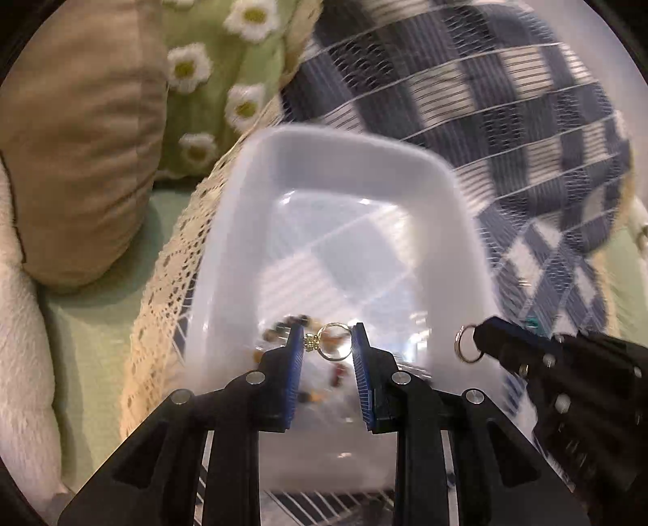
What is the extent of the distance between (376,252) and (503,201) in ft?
0.85

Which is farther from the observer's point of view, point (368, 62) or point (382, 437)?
point (368, 62)

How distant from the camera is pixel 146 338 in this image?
0.527 ft

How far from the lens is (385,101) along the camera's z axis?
0.24 m

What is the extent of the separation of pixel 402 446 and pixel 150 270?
245 millimetres

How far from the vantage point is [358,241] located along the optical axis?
0.819ft

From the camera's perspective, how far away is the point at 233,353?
153 mm

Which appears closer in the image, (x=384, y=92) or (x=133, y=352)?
(x=133, y=352)

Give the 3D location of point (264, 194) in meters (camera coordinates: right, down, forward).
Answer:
(-0.055, -0.069, 0.220)

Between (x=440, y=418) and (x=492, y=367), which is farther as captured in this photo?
(x=492, y=367)

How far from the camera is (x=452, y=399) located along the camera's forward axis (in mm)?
68

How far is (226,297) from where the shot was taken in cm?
14.7

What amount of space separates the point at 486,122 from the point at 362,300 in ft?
0.94

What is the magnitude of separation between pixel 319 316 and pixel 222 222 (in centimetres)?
11.0

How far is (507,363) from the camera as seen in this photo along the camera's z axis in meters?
0.09

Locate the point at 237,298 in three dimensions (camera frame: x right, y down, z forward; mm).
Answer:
(-60, 21, 167)

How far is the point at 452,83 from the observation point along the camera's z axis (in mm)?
209
